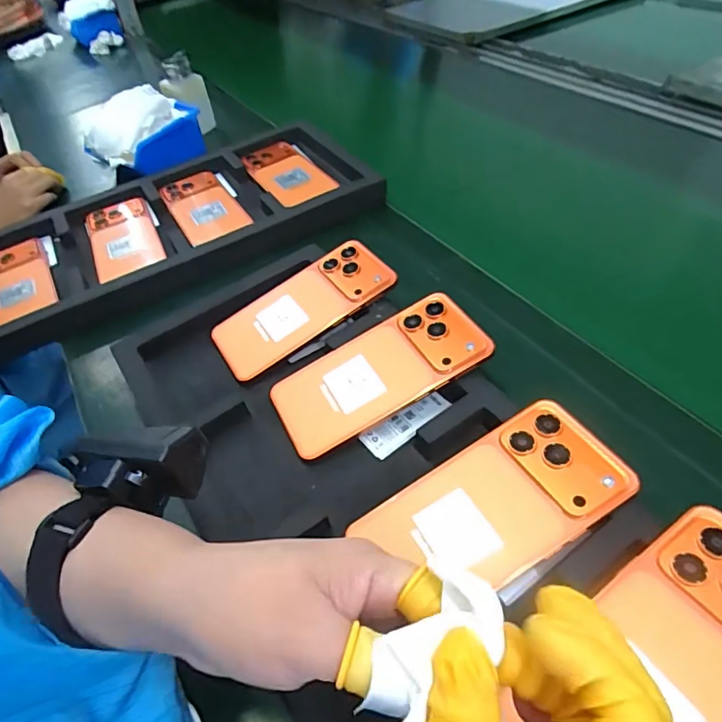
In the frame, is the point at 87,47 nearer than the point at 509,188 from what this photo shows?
No

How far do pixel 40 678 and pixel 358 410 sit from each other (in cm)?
23.9

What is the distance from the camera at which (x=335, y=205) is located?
0.56 metres

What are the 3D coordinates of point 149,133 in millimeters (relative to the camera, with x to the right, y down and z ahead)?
(-283, -302, 637)

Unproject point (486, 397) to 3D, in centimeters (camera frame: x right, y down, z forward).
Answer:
(8.7, 2.5, 36.6)

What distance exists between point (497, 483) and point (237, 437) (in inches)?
7.69

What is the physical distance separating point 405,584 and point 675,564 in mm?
173

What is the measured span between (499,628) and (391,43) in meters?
1.20

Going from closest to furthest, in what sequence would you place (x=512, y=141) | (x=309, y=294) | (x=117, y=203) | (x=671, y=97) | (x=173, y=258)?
(x=309, y=294)
(x=173, y=258)
(x=117, y=203)
(x=671, y=97)
(x=512, y=141)

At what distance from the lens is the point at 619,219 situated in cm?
88.4

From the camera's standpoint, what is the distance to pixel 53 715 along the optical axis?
182 mm

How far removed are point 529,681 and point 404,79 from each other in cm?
123.2

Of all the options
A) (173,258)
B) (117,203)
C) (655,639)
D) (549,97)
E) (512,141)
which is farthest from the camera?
(512,141)

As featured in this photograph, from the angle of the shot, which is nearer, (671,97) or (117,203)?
(117,203)

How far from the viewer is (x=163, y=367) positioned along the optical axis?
0.42 m

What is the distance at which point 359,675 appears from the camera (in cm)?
15.9

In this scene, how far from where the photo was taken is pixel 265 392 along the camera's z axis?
412 mm

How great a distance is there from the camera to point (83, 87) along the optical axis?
0.99 meters

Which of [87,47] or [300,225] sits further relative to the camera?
[87,47]

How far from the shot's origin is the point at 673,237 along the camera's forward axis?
2.728 feet

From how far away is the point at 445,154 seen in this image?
45.08 inches

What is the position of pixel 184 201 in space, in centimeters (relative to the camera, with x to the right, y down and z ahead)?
(-22.2, -20.0, 60.4)

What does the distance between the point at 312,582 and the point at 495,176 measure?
1.01 meters
